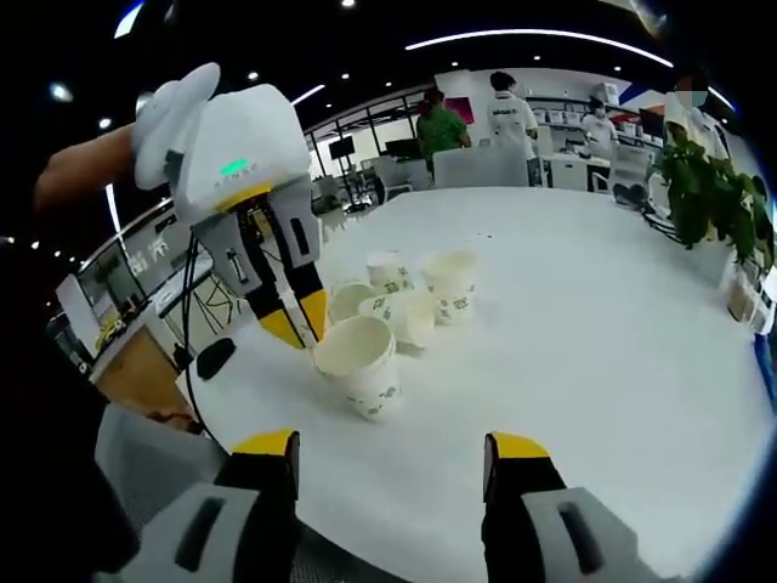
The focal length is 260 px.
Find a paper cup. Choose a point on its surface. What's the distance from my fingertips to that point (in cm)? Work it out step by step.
Where the fingertips would meet: pixel (412, 416), depth ≈ 12.8 cm
Paper cup: pixel (408, 312), depth ≈ 29.1 cm
Ahead = object depth − fingertip depth = 29.1 − 12.8 = 16.3 cm
Right of the fingertips ≈ 0.9 cm
Down from the fingertips ≈ -5.4 cm
Total distance = √(ahead² + right² + down²) = √(16.3² + 0.9² + (-5.4)²) = 17.2 cm
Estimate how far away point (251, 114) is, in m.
0.070
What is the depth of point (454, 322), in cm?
33.8
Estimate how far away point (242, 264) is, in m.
0.149
